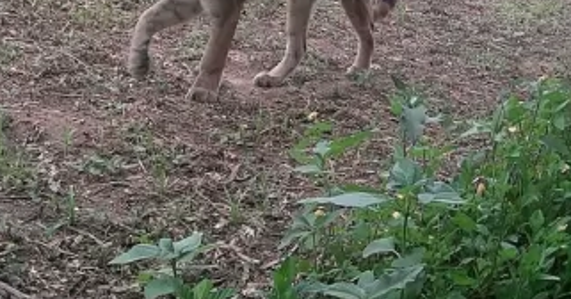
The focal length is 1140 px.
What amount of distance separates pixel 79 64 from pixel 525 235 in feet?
11.0

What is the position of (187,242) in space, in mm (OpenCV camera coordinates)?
(-282, 268, 3290)

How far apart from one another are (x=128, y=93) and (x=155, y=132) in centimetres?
63

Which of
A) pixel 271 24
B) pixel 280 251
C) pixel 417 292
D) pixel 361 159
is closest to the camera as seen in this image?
pixel 417 292

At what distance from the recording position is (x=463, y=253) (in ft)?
13.2

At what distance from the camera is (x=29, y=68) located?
648 centimetres

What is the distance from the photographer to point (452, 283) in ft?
12.6

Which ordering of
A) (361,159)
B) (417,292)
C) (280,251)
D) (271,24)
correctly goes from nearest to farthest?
1. (417,292)
2. (280,251)
3. (361,159)
4. (271,24)

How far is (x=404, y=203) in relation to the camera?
4.04m

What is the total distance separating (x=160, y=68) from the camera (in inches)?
273

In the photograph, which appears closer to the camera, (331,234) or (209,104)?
(331,234)

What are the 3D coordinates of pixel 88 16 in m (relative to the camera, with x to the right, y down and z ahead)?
(-1.32, -0.89, 7.58)

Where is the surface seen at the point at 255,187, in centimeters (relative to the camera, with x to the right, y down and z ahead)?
(-14, 18, 525)

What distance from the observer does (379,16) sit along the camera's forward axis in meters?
7.75

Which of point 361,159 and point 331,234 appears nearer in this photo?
point 331,234

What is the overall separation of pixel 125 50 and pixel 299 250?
2960mm

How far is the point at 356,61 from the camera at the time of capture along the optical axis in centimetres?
742

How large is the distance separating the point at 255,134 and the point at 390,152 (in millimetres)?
709

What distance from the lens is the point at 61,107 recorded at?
6015mm

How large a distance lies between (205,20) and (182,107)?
6.75 feet

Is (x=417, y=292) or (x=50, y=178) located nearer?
(x=417, y=292)

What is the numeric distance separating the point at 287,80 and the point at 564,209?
302 cm

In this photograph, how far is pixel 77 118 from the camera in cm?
587
